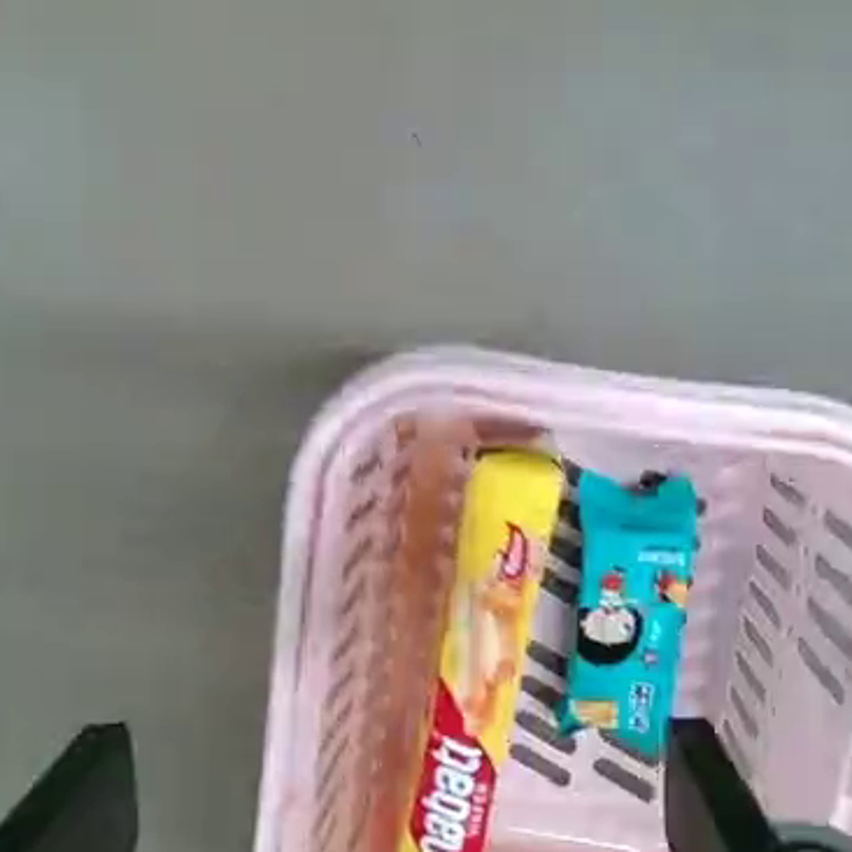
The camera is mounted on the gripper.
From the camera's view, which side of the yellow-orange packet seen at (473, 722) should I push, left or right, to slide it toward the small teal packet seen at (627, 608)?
left

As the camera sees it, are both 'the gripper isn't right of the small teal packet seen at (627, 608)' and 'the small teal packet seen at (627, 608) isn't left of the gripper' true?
yes

